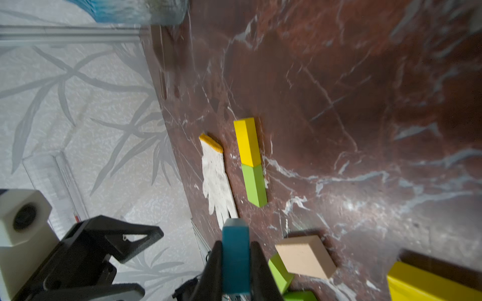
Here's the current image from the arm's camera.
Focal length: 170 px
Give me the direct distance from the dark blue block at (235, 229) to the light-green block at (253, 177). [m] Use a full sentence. The distance of the dark blue block at (235, 229) from the light-green block at (253, 177) is about 0.107 m.
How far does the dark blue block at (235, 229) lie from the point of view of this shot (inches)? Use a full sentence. The z-distance from the camera to the dark blue block at (235, 229) is 3.6 in.
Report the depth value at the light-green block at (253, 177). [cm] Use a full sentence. The camera sees the light-green block at (253, 177) at a depth of 19.6 cm.
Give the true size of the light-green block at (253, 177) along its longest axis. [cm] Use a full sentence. The object referred to as the light-green block at (253, 177) is roughly 4.8 cm long.
